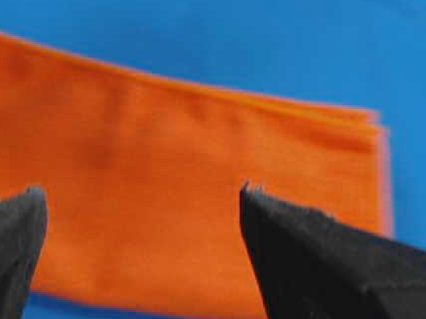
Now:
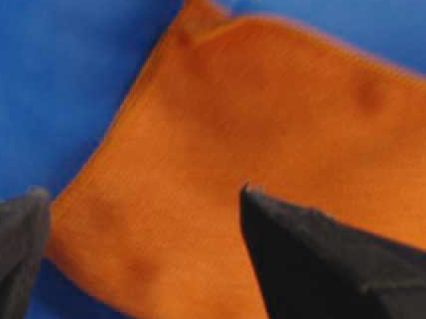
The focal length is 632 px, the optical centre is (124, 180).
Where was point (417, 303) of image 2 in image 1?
on the gripper
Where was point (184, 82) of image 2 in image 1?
out of view
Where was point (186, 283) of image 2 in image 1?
out of view
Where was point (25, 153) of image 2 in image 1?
out of view
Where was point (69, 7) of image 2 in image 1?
out of view
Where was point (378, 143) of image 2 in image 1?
[27, 100]
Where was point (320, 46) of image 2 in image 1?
out of view
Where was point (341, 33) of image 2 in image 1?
[5, 27]
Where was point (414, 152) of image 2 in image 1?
[52, 103]
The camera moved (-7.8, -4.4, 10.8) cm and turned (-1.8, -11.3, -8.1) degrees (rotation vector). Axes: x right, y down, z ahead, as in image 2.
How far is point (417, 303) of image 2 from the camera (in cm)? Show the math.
In image 1: it moves with the camera, so can't triangulate
Estimated depth ≈ 8.0 cm
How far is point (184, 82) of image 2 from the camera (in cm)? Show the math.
In image 1: out of view, so can't triangulate
Estimated depth ≈ 26.7 cm
